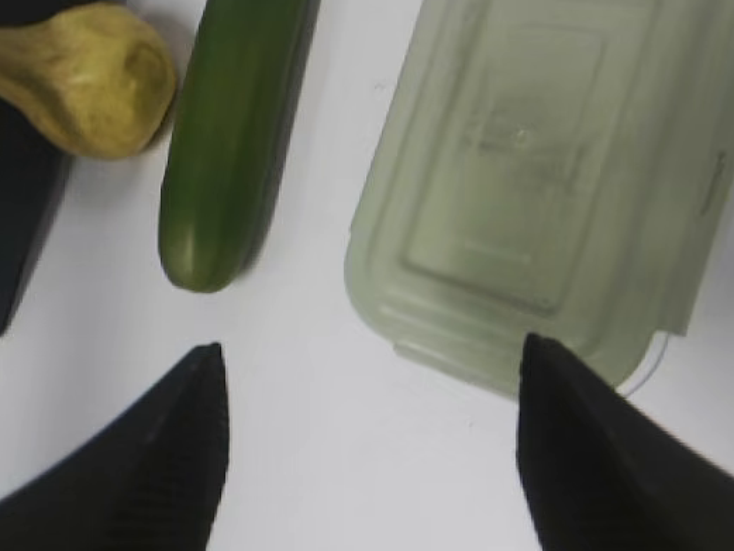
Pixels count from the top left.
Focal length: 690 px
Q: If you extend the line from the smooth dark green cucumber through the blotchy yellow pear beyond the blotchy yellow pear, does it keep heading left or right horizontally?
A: left
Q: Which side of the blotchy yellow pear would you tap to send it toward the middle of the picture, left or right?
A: left
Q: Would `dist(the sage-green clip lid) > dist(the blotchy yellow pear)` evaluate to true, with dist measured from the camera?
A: no
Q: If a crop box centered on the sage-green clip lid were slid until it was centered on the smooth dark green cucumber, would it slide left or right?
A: left
